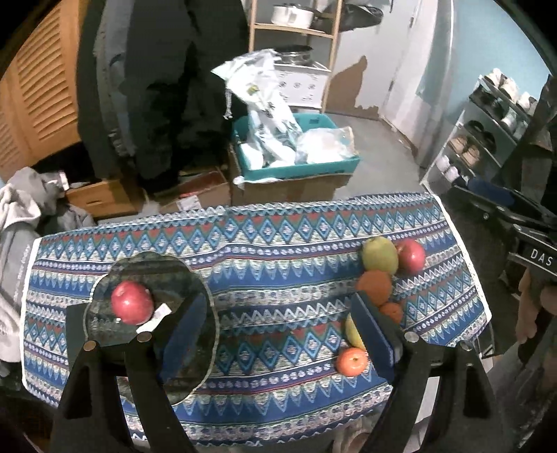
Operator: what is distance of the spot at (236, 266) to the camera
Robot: 32.7 cm
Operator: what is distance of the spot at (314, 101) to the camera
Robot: 67.3 cm
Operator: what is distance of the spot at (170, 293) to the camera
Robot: 31.4 cm
